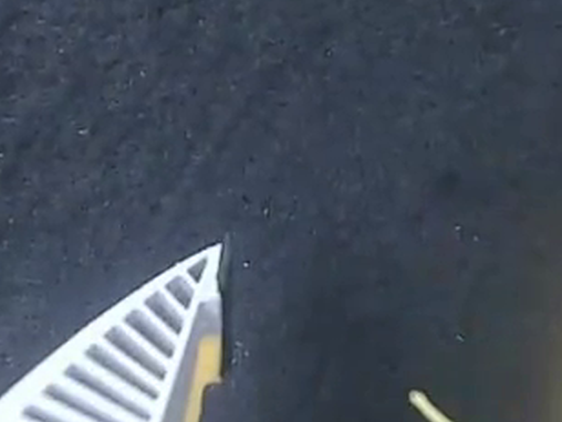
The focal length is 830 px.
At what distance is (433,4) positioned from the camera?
21.0cm

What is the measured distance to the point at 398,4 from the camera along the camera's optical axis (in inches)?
8.22

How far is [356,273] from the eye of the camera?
0.620ft

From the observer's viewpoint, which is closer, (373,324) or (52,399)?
(52,399)

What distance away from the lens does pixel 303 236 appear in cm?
18.9

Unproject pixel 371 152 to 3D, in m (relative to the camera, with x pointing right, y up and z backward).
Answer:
(0.022, 0.014, -0.197)

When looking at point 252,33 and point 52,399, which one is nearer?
point 52,399

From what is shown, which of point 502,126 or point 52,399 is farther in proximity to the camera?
point 502,126

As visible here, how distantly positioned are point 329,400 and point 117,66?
9.0 cm

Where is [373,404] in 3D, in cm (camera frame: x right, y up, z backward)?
(2.0, -4.2, -18.2)

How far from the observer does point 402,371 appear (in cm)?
18.4

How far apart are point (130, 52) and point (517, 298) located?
10.8cm

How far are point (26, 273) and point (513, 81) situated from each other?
0.12m

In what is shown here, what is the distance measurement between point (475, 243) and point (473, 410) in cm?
3.7

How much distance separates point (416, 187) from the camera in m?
0.20

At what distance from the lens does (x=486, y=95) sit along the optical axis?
0.673 ft

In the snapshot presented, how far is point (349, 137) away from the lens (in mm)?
197

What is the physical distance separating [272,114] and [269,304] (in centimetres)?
4.5

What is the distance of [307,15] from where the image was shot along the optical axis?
0.20 m

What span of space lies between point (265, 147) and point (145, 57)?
0.04 metres

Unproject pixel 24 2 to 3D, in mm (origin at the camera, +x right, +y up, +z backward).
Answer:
(-60, 49, -196)
